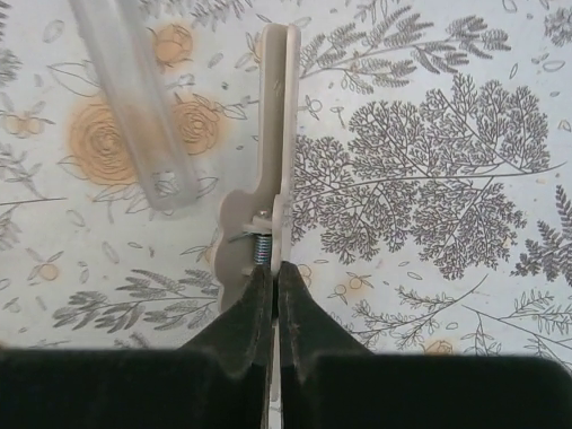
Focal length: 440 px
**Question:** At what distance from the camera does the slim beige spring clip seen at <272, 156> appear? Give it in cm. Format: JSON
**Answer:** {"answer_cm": 15.1}

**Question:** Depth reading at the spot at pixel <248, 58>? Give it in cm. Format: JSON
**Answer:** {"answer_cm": 21.6}

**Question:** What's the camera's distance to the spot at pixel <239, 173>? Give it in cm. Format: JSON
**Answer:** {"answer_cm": 22.7}

